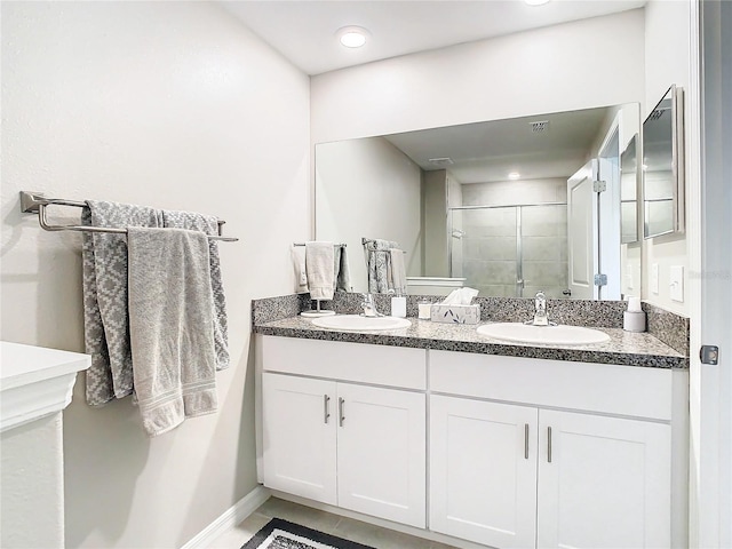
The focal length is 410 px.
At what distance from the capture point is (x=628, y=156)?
1.81m

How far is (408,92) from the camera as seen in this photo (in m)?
2.22

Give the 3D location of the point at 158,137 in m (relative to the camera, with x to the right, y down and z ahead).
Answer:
(-0.76, -0.50, 1.52)

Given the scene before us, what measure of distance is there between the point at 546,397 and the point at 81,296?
61.5 inches

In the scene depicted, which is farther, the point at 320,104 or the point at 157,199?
the point at 320,104

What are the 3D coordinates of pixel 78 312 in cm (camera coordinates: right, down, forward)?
(-87, 12, 126)

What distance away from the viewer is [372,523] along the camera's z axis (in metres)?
1.84

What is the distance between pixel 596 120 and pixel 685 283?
3.11ft

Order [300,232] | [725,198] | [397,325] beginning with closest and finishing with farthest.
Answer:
1. [725,198]
2. [397,325]
3. [300,232]

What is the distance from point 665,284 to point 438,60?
1499mm

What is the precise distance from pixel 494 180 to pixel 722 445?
1.38 meters

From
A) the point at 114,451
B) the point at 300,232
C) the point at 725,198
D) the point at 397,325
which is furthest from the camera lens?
the point at 300,232

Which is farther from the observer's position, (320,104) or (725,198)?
(320,104)

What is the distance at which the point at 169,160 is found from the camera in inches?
61.4

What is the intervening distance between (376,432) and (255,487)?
0.74 meters

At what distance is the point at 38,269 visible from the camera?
116 centimetres

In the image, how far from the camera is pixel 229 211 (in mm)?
1833

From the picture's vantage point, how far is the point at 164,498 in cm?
154

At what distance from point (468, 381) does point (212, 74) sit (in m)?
1.63

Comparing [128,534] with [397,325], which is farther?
[397,325]

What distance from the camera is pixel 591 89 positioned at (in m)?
1.88

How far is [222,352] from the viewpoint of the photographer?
1.60 meters

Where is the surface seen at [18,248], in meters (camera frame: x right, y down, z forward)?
(-0.94, -0.07, 1.12)
